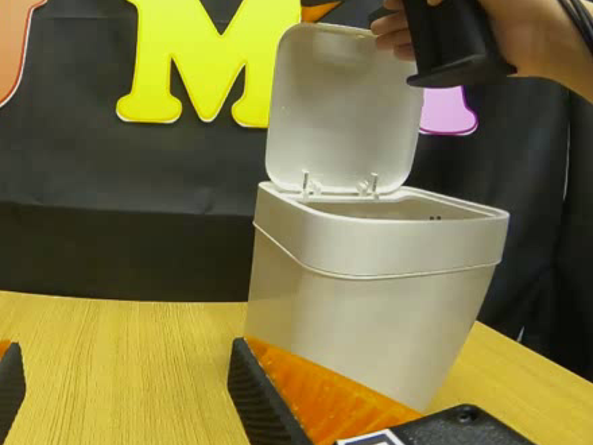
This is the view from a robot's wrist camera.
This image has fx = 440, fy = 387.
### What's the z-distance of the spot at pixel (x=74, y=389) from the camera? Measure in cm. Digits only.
40.9

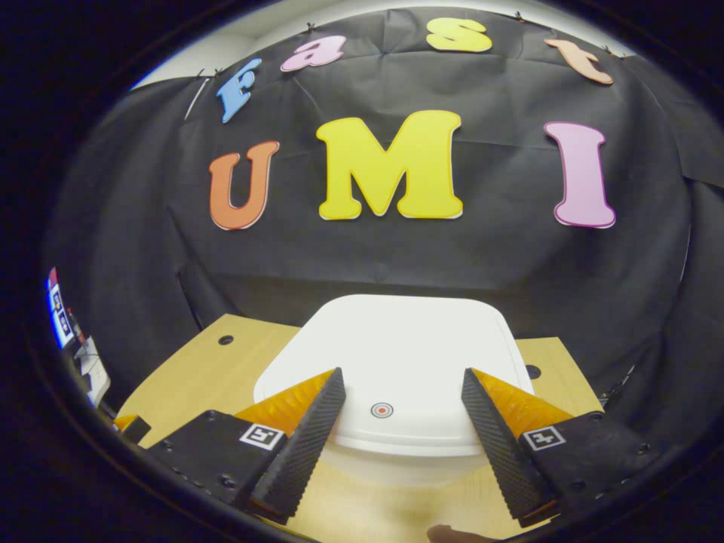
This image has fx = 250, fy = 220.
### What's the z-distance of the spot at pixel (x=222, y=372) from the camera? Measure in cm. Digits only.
52.1

